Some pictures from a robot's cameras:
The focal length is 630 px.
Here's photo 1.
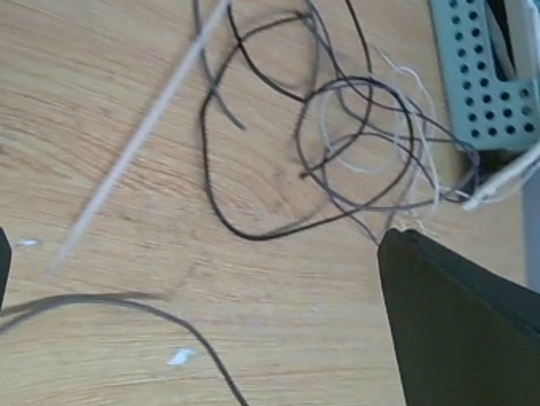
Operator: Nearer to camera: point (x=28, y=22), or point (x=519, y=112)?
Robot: point (x=28, y=22)
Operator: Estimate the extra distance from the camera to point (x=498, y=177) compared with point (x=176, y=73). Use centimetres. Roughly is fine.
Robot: 24
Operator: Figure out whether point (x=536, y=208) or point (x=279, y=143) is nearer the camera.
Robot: point (x=279, y=143)
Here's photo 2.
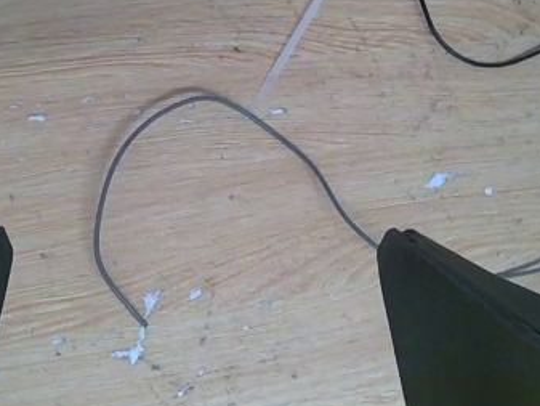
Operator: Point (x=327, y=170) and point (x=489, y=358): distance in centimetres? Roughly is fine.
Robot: 27
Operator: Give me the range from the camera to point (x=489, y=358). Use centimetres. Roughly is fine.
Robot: 10
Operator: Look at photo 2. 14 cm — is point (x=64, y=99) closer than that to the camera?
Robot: No.
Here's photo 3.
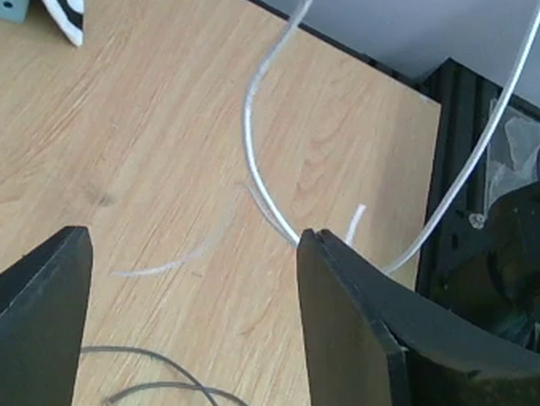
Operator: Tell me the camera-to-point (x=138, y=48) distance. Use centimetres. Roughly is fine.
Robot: 57
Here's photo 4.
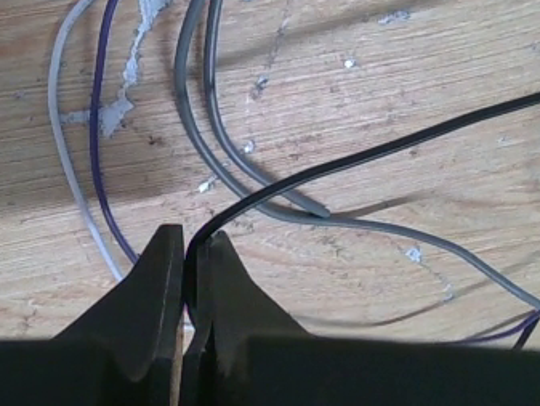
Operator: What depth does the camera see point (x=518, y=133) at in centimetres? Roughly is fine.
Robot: 20
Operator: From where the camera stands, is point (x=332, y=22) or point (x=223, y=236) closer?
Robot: point (x=223, y=236)
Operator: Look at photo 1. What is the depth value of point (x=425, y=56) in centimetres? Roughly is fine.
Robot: 57
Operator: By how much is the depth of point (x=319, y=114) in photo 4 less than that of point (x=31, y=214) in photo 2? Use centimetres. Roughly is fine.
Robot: 14
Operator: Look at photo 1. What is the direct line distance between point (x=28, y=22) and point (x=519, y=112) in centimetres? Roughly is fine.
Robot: 43
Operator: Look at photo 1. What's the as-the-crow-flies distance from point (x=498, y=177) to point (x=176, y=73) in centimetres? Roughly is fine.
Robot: 35
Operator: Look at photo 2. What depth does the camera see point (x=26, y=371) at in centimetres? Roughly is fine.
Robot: 31
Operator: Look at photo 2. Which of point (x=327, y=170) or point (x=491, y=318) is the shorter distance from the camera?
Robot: point (x=491, y=318)
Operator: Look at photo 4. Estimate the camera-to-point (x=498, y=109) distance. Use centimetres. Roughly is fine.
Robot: 19
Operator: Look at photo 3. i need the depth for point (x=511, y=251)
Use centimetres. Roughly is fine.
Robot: 47
